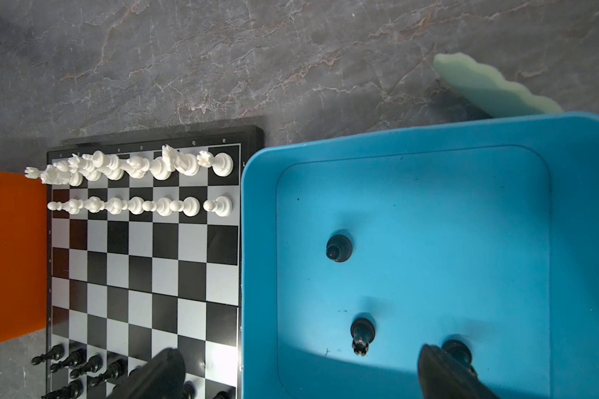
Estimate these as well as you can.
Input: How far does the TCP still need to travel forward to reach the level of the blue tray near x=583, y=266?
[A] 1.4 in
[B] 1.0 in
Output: [A] 1.4 in
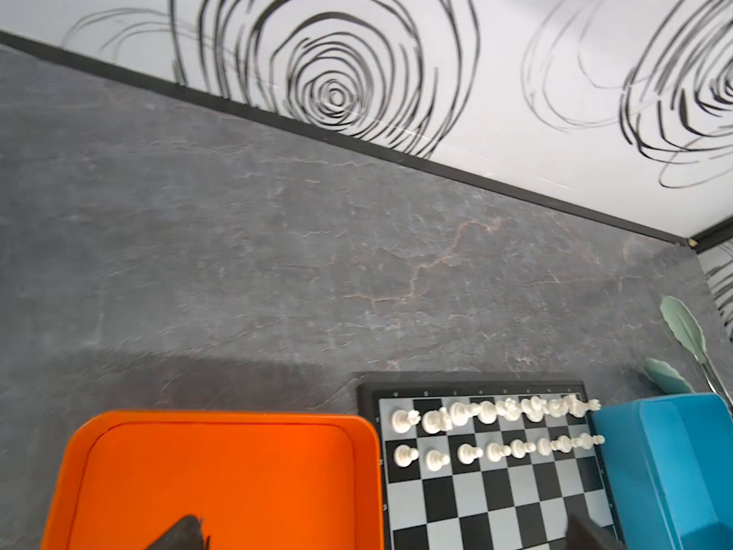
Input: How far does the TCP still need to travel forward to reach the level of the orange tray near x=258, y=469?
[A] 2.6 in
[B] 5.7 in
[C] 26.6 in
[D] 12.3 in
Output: [B] 5.7 in
